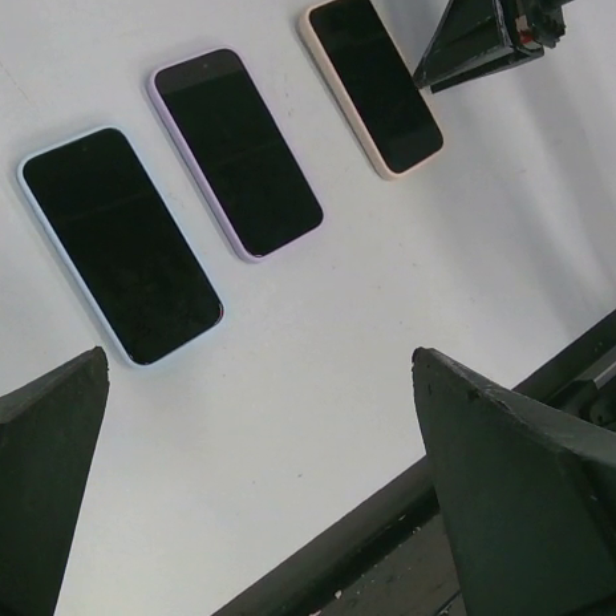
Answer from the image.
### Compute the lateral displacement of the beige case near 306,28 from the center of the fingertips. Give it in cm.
3.5 centimetres right.

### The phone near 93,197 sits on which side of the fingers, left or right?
Left.

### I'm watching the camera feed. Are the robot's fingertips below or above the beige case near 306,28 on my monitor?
Below.

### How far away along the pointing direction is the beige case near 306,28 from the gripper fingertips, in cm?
33.9 centimetres.

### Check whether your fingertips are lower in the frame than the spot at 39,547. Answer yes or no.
No.

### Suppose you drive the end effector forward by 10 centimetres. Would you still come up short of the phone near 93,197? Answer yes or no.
Yes.

